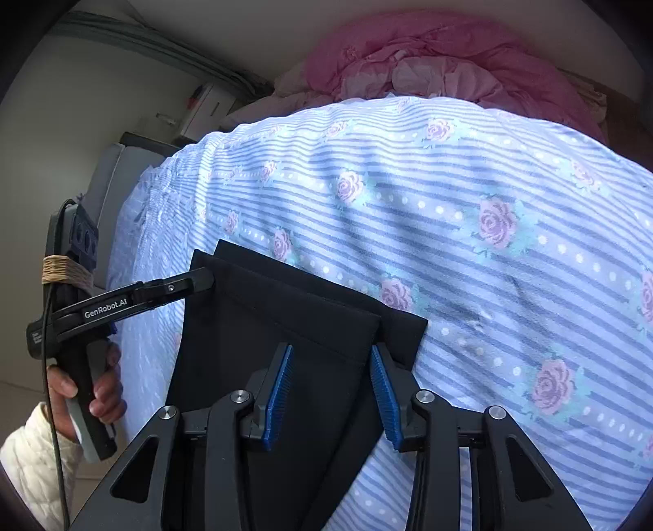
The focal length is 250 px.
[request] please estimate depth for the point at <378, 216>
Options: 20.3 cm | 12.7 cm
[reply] 12.7 cm
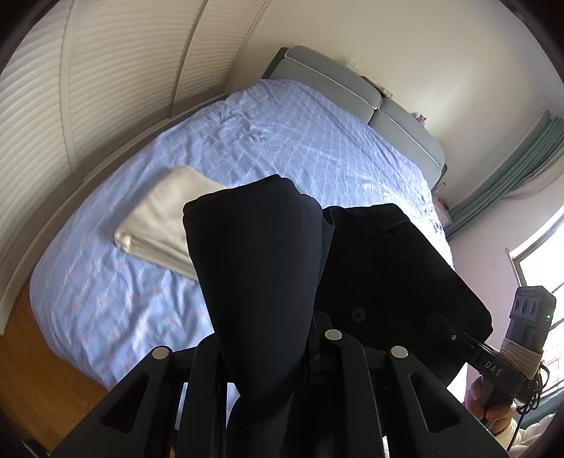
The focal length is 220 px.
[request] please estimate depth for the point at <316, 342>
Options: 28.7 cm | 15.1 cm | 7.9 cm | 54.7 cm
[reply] 7.9 cm
